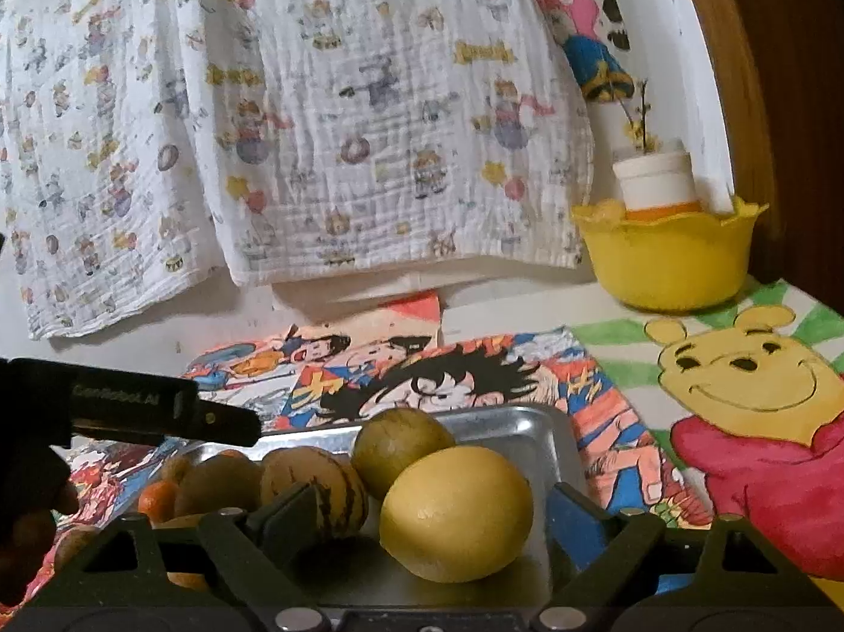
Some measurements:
<question>Can I get the width of the large yellow fruit @ (x=458, y=516)? (in cm) Round it.</question>
<answer>6</answer>
<question>Along the viewing direction, how far away is the large yellow fruit @ (x=458, y=516)? (in cm) Round it.</question>
<answer>16</answer>
<question>Can you tell me whether the metal tray @ (x=344, y=573) or the yellow bowl @ (x=682, y=260) is closer to the camera?</question>
<answer>metal tray</answer>
